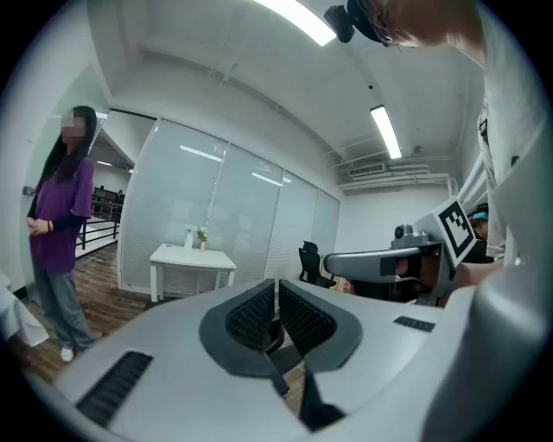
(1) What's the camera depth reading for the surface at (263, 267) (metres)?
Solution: Looks like 2.04 metres.
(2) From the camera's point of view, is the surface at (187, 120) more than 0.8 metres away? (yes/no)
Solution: yes
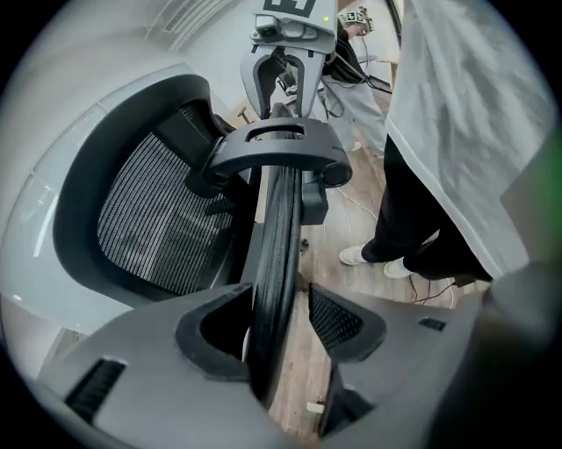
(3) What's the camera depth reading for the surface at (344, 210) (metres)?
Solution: Looks like 0.92 metres.
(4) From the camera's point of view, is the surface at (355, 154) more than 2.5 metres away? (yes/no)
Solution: no
